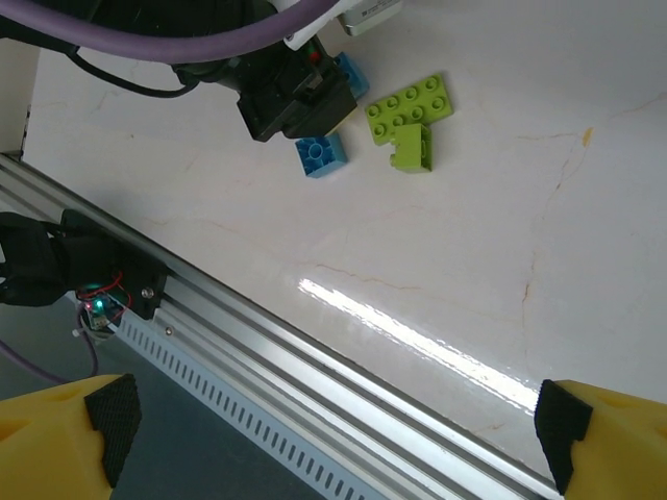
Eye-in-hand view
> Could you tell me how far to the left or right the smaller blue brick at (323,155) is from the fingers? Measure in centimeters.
Best guess: 1.1 cm to the left.
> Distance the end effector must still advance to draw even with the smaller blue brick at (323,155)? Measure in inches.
That'd be 10.6 in.
